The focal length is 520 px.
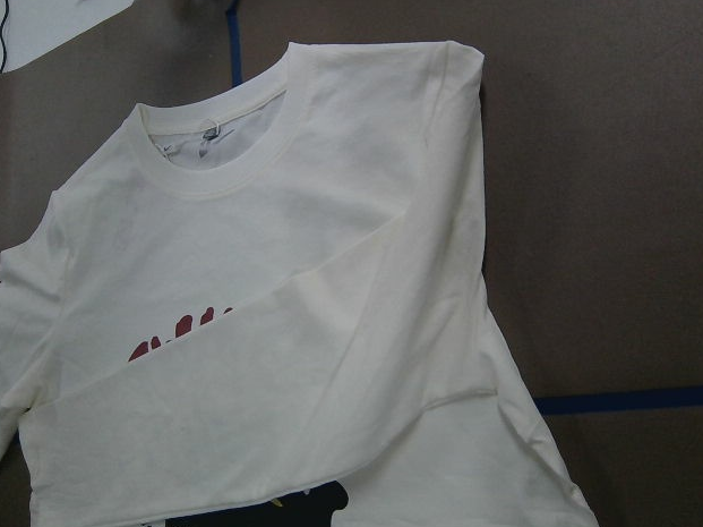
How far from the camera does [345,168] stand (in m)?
0.381

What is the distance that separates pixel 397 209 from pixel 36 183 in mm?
412

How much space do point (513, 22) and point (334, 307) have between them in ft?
0.731

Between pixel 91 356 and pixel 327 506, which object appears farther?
pixel 91 356

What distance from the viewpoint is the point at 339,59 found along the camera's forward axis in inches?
15.57

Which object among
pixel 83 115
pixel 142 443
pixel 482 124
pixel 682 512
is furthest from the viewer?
pixel 83 115

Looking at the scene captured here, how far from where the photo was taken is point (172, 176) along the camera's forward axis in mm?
459

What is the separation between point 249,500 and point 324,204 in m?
0.220

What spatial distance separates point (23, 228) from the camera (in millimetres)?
550

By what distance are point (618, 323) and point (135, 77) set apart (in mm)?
462

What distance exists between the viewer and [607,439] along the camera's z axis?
283 mm

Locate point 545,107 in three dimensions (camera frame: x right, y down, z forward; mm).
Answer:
(120, -97, 322)

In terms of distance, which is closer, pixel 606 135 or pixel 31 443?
pixel 606 135

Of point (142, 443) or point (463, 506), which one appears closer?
point (463, 506)

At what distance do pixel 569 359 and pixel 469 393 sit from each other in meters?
0.060

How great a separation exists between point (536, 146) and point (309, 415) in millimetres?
230

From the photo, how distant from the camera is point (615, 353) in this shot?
287mm

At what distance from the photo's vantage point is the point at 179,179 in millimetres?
455

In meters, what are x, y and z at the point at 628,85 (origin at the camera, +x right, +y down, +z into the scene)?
(0.161, -0.103, 0.301)

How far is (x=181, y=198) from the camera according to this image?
0.451 meters

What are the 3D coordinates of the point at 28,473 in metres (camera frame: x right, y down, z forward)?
(-0.305, 0.198, 0.496)

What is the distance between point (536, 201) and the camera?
31.7 cm

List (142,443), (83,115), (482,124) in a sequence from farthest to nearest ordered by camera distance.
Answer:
(83,115)
(142,443)
(482,124)
